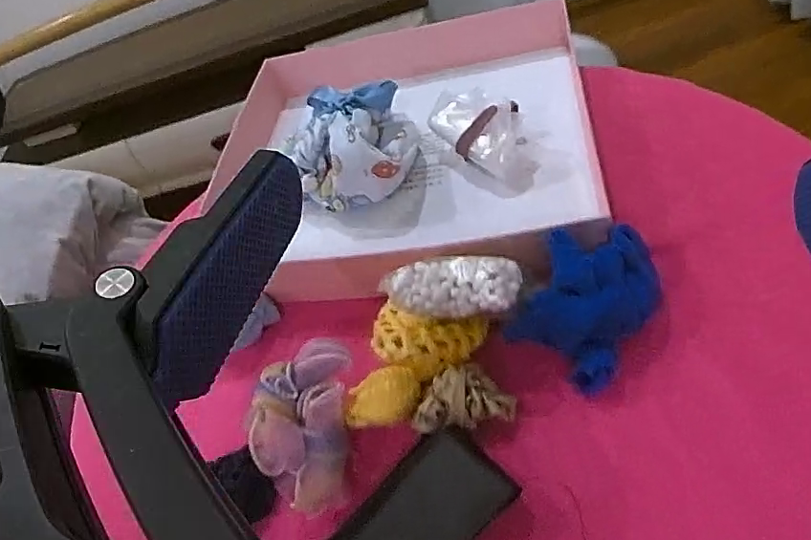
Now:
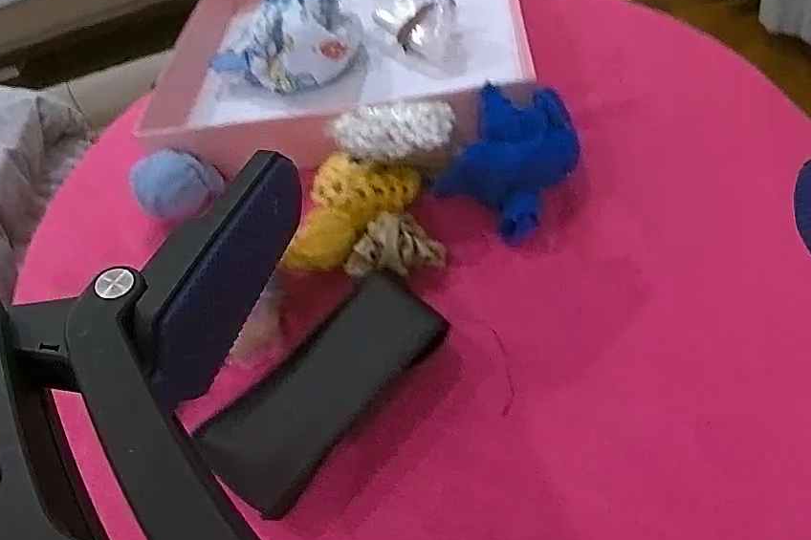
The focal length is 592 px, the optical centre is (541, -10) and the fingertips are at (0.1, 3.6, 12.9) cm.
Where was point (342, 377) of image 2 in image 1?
out of view
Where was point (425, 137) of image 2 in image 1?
[489, 299]
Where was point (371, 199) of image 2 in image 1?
[434, 353]
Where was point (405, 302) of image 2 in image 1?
[474, 461]
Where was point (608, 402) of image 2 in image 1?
out of view
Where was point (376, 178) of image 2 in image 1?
[439, 330]
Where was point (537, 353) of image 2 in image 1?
[615, 510]
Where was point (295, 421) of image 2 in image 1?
out of view
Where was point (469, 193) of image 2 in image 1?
[540, 339]
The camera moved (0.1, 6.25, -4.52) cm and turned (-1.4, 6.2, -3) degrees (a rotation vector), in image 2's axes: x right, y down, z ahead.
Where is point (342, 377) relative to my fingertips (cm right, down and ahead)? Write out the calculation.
Match in image 1: out of view, so can't triangulate
Depth ≈ 21.6 cm
Right of the camera ≈ -9.1 cm
Down from the camera ≈ 17.6 cm
From the fingertips = (right, down, depth) - fingertips = (-9.1, 17.6, 21.6) - (0.1, 3.6, 12.9) = (-9.2, 14.0, 8.7) cm
Would closing now pinch that exact spot? no
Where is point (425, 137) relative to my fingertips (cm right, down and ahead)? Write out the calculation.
Match in image 1: (489, 299)
Lens distortion: too large to triangulate
Depth ≈ 29.6 cm
Right of the camera ≈ -6.0 cm
Down from the camera ≈ 7.6 cm
From the fingertips = (right, down, depth) - fingertips = (-6.0, 7.6, 29.6) - (0.1, 3.6, 12.9) = (-6.1, 4.0, 16.7) cm
Would closing now pinch that exact spot? no
